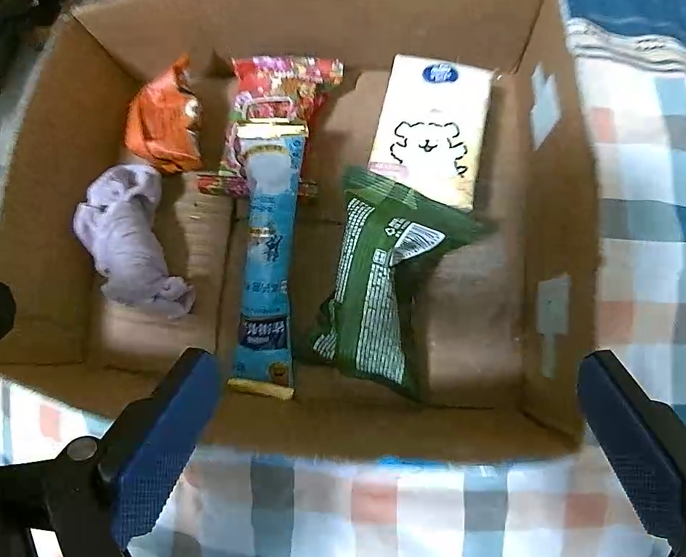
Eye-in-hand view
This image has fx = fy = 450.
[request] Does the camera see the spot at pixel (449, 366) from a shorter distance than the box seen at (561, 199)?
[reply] Nope
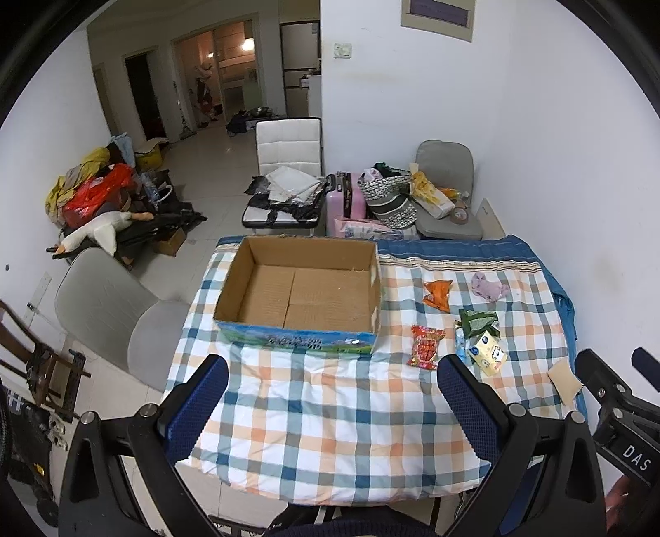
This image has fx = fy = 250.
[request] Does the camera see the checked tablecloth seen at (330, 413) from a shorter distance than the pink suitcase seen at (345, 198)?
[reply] Yep
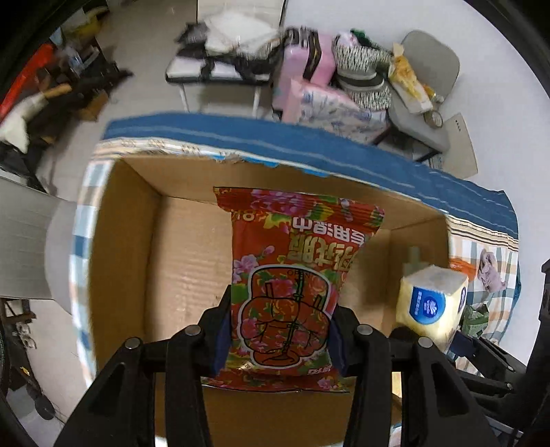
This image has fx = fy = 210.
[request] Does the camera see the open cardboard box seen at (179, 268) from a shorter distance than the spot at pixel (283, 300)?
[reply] Nope
